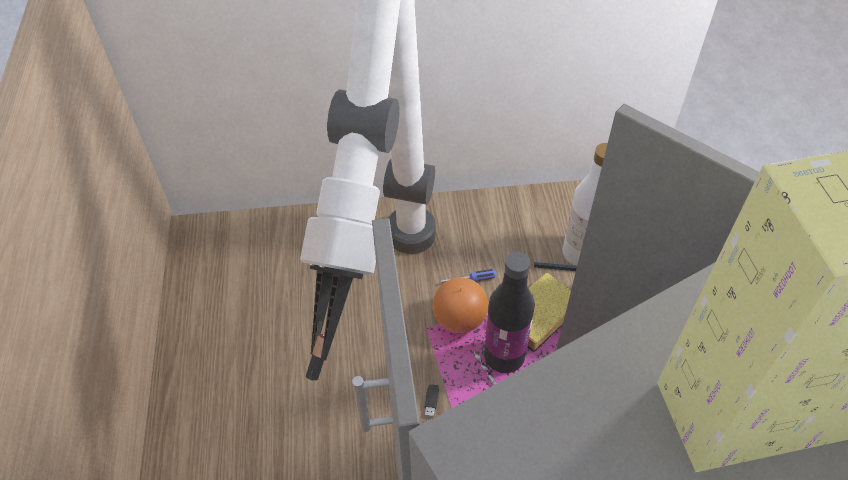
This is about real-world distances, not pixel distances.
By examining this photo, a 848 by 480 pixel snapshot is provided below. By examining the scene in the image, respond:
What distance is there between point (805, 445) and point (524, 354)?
619 millimetres

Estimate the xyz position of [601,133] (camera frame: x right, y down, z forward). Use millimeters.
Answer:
(294, -176, 1286)

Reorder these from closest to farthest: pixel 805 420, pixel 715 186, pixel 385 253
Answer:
1. pixel 805 420
2. pixel 385 253
3. pixel 715 186

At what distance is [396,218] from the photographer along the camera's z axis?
1.229 m

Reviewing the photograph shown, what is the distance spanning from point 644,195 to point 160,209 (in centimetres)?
81.1

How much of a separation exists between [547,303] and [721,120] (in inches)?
67.15

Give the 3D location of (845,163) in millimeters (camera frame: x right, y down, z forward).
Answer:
(191, -35, 352)

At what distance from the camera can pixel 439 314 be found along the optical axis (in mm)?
1117

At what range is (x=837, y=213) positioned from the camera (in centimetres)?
33.4

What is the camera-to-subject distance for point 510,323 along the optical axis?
1.006m

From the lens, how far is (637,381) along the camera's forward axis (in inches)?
20.59

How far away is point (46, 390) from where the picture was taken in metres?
0.777

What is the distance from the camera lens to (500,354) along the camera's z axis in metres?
1.074

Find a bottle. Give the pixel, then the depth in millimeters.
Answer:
(510, 317), 1000 millimeters

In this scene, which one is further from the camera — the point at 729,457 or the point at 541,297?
the point at 541,297

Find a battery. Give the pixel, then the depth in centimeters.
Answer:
[316,360], 83.7 centimeters

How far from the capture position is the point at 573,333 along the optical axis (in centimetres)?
96.4

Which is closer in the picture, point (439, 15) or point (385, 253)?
point (385, 253)

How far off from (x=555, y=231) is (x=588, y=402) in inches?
30.45
